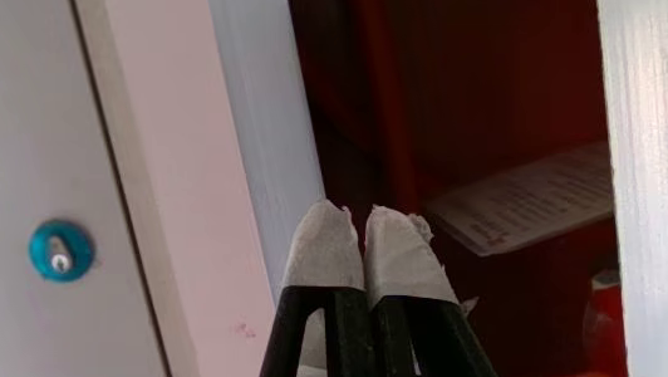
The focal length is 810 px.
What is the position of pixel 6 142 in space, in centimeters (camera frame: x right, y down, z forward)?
(-25.5, -3.5, 62.3)

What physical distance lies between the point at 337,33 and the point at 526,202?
6.15 inches

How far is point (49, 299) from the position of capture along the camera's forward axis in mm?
648

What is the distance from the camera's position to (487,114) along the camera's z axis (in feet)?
1.92

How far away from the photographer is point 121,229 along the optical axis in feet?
2.10

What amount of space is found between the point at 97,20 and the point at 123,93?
5.6 centimetres

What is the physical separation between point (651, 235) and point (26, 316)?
0.59 meters

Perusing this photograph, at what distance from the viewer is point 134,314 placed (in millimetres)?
655

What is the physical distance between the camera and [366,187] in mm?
537

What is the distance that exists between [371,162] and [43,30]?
0.27 m

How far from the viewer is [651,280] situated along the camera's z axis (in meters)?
0.16

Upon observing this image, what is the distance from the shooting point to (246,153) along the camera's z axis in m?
0.41

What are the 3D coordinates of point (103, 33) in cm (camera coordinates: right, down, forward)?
(-17.2, -11.4, 60.7)

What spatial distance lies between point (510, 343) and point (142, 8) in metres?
0.36

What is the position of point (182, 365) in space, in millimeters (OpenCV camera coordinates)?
(-127, 148, 663)

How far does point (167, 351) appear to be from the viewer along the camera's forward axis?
664mm

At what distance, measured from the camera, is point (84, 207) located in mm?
636
